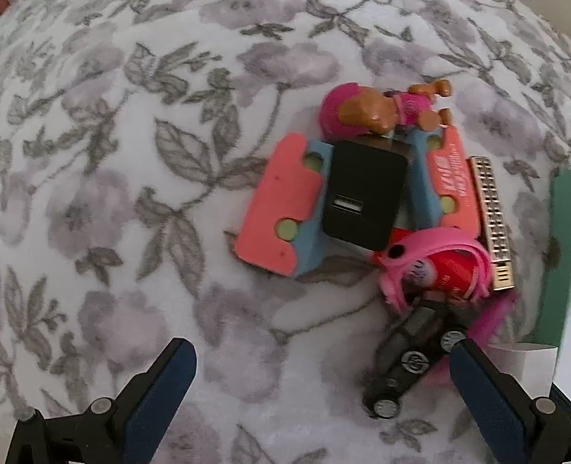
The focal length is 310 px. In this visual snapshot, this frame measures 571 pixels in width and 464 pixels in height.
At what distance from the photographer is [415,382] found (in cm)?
11.6

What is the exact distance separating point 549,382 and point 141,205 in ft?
0.823

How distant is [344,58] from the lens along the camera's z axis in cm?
18.9

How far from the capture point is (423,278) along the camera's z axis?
0.446ft

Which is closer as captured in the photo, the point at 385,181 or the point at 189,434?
the point at 385,181

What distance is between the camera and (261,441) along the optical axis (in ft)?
0.460

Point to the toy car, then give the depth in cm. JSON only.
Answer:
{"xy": [404, 360], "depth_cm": 11.5}

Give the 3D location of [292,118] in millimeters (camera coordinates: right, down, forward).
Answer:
(3, -70, 179)

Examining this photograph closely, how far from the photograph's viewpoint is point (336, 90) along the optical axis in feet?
0.486

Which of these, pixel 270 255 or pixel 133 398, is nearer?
pixel 133 398

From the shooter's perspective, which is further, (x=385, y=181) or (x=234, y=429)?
(x=234, y=429)

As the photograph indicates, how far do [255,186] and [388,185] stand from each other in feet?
0.265

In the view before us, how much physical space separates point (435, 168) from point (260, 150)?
0.100 meters

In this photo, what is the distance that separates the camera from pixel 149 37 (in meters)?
0.189

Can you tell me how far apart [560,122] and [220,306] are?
0.326 metres

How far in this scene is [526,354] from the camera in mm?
99

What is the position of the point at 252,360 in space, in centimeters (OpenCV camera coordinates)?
(-1.9, 6.7, 15.0)

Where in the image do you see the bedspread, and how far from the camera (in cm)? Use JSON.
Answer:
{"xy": [90, 192], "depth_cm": 16.9}

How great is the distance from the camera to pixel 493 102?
0.173 metres
